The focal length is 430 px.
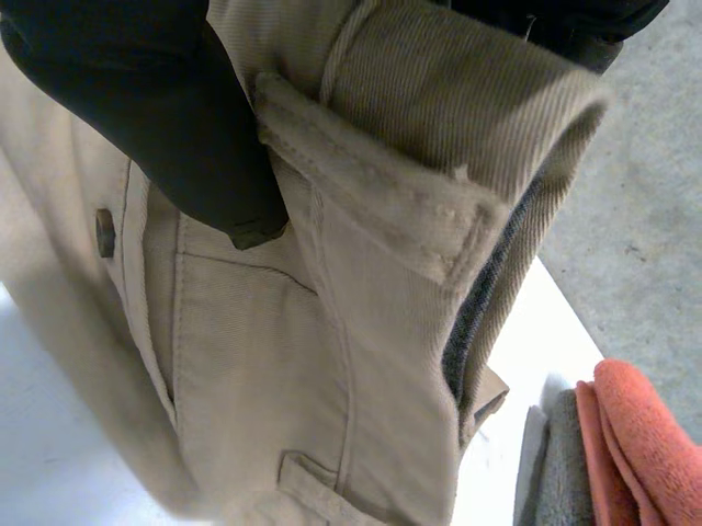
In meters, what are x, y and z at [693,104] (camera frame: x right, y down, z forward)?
(0.401, -0.179, 0.496)

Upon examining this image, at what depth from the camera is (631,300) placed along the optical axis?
1.895 ft

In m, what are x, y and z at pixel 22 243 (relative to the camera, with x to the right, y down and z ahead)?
(-0.114, -0.006, 0.151)

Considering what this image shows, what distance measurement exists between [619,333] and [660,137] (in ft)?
0.863

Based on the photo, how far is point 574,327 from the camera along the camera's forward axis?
1.910 ft

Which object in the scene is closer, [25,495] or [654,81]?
[25,495]

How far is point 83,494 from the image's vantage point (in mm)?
140

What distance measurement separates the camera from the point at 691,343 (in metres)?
0.552

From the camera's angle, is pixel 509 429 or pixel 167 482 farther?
pixel 509 429

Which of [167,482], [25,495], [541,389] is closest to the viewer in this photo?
[25,495]

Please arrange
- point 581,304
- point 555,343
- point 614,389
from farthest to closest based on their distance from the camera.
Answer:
1. point 581,304
2. point 555,343
3. point 614,389

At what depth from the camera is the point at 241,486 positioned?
6.03 inches

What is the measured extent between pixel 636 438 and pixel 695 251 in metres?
0.380

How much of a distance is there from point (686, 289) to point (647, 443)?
38.3 centimetres

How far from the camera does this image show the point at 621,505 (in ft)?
0.819

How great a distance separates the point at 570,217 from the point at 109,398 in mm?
600

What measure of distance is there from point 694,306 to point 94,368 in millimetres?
657

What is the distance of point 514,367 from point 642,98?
38.2cm

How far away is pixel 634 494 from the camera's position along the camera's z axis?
9.70 inches

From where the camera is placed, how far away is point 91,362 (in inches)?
6.09

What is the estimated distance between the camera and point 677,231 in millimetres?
532

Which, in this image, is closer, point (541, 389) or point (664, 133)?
point (541, 389)

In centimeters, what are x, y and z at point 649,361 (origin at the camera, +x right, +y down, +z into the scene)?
(41.2, 13.9, 58.3)
